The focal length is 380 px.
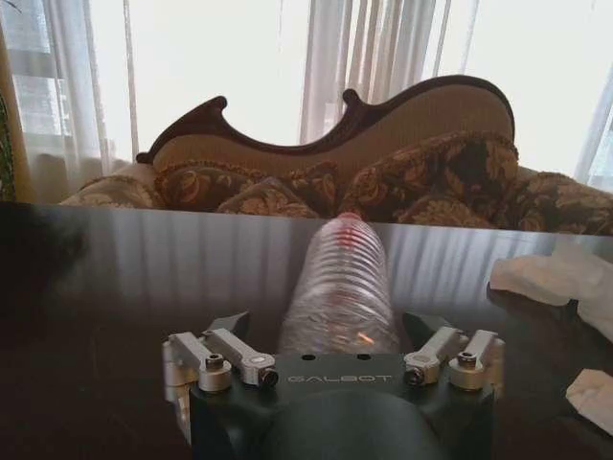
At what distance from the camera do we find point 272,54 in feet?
6.724

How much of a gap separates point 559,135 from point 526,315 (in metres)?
2.620

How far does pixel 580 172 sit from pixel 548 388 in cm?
289.4

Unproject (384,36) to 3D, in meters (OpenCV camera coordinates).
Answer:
(0.428, -1.100, 2.099)

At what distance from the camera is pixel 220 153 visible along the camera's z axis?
5.199 feet

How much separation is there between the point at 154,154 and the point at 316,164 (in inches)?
26.70

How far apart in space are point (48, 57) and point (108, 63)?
0.318m

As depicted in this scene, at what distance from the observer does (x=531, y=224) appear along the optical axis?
4.444 feet

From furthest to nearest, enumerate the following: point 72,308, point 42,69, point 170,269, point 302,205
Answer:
1. point 42,69
2. point 302,205
3. point 170,269
4. point 72,308

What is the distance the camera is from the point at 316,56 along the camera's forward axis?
2084 millimetres

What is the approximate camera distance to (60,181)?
219.7cm

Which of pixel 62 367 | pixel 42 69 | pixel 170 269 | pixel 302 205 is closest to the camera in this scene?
pixel 62 367

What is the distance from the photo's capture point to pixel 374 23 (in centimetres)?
206.4

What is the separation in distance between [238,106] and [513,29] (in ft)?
5.400

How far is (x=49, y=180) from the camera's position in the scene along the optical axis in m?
2.186

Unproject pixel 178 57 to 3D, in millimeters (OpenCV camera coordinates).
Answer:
(-687, -941, 1999)

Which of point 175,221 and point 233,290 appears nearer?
point 233,290

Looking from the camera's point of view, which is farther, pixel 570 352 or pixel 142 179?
pixel 142 179

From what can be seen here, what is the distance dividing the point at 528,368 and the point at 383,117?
153.6 centimetres

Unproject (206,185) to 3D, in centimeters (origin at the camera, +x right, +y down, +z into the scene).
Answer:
(-37.6, -18.0, 140.0)

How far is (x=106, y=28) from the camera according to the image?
6.313ft

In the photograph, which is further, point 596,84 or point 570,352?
point 596,84

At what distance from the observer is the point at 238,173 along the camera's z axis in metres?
1.468
